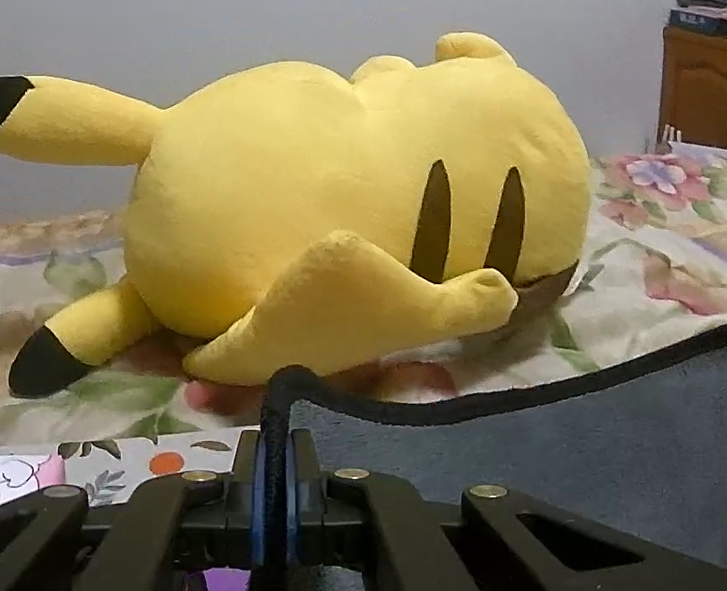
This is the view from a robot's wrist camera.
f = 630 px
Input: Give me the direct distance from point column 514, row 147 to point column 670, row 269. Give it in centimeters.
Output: 30.7
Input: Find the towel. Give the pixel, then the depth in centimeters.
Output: column 595, row 475, 21.6 cm
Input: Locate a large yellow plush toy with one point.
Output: column 342, row 214
